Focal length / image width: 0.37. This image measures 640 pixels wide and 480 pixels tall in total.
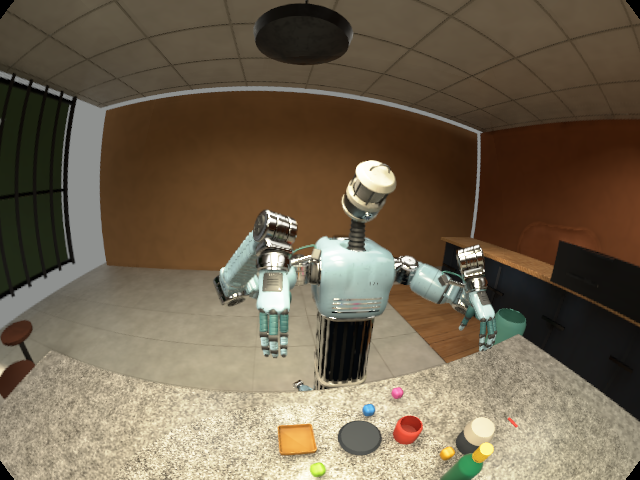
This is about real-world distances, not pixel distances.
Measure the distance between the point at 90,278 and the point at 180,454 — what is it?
4.670 metres

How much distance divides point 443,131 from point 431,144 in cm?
50.5

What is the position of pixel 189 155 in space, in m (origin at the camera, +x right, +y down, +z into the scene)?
(-2.300, -1.489, 3.503)

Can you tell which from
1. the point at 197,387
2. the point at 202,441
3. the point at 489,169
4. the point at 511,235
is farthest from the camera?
the point at 489,169

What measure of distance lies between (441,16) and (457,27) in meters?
0.229

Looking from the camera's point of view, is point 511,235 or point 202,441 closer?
point 202,441

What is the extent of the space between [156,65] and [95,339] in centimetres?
350.6

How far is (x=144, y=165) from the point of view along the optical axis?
10.979 ft

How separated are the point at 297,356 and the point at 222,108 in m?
3.985

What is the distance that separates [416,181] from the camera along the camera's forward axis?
4369mm

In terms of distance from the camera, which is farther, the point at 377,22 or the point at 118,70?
the point at 118,70

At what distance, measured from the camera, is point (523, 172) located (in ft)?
10.740

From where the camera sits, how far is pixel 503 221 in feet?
12.844

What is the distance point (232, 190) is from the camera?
3794mm

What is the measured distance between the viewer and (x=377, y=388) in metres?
0.631

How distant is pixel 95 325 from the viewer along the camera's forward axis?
1.753 metres

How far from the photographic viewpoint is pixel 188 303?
2748 millimetres

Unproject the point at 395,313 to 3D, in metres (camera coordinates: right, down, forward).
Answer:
(0.997, 0.971, 2.882)

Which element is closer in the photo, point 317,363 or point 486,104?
point 317,363

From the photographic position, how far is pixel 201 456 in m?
0.335

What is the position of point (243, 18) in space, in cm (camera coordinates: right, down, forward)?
(-75.9, -219.7, 149.1)

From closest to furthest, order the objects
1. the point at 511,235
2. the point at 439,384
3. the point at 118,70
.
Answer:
the point at 439,384 < the point at 118,70 < the point at 511,235

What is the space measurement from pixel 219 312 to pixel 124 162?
351.8 centimetres
